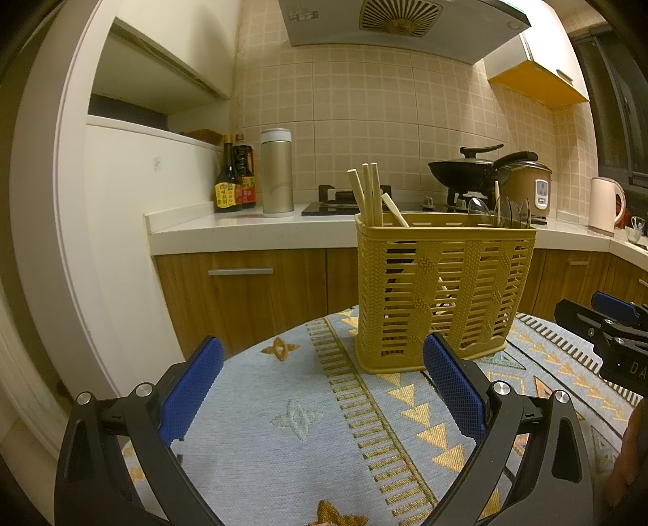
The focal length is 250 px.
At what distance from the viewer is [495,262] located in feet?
0.606

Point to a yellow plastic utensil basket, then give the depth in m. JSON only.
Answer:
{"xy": [441, 295], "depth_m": 0.196}

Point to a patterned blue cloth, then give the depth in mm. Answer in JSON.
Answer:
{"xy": [283, 425], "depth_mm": 174}

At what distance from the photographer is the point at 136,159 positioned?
0.384 meters

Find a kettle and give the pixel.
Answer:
[605, 206]

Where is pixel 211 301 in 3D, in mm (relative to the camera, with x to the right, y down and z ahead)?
(-251, 74, 512)

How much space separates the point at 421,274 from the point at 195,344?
0.581 metres

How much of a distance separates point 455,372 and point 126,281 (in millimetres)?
535

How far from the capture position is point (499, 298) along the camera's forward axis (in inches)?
7.89

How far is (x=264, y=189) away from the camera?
0.523 meters

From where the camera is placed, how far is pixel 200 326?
0.538 metres

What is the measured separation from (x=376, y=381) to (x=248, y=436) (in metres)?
0.127

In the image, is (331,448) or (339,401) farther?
(339,401)

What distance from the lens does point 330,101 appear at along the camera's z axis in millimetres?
870

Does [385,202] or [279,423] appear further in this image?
[385,202]

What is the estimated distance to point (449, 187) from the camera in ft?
2.439

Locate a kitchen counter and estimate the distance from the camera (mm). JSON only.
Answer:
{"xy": [243, 227], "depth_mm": 449}

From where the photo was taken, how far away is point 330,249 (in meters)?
0.469

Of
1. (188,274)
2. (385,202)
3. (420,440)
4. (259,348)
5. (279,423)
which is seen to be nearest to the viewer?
(420,440)

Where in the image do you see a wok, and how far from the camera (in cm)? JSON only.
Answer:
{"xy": [465, 170], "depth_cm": 63.1}

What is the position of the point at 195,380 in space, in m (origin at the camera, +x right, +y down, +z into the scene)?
(-0.048, 0.042, 0.077)

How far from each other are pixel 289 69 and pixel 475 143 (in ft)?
2.957

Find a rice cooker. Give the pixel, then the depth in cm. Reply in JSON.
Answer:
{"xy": [530, 186], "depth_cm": 71.0}
